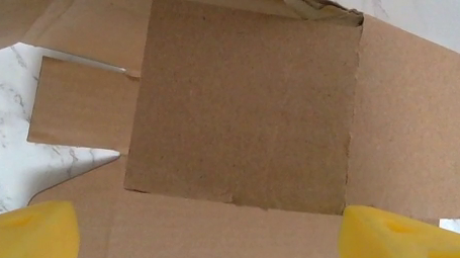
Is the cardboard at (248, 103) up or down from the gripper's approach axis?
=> It's up.
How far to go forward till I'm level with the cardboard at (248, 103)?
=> Around 1.4cm to go.
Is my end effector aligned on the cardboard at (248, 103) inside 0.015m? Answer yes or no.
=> no
